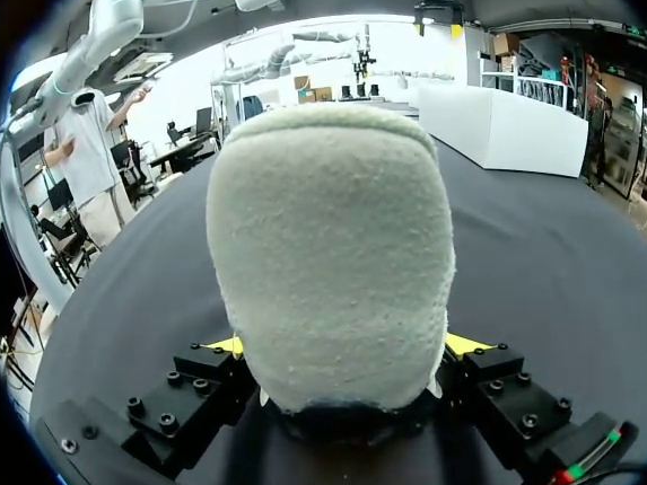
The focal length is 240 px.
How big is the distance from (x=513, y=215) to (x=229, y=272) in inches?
10.81

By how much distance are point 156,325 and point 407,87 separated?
411.8 centimetres

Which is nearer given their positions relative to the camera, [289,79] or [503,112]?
[503,112]

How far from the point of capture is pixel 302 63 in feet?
6.093

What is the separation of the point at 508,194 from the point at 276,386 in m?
0.331

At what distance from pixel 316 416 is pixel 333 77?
4.325 metres

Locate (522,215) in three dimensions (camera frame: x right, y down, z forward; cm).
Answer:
(22.2, -3.2, 19.7)

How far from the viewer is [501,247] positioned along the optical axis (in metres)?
0.164

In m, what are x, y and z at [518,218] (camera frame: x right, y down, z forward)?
(0.213, -0.029, 0.195)

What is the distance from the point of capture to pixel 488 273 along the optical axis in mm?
146

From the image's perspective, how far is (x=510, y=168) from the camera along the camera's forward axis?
304 mm

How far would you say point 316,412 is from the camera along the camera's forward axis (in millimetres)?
65

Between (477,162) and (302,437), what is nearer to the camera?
(302,437)

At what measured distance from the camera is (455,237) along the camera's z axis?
0.613 feet

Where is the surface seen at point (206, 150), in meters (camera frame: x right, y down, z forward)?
(-2.437, -1.863, 4.169)

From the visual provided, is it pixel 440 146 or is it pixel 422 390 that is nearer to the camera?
pixel 422 390

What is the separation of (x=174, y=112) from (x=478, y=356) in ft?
17.937

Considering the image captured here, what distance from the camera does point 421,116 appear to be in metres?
0.569

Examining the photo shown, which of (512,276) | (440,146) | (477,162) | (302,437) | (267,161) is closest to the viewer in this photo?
(267,161)

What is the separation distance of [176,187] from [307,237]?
54.3 centimetres

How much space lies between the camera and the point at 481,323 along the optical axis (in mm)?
115

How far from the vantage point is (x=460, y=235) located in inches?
7.40

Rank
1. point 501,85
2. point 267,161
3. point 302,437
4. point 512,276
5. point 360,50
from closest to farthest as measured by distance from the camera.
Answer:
point 267,161 → point 302,437 → point 512,276 → point 360,50 → point 501,85
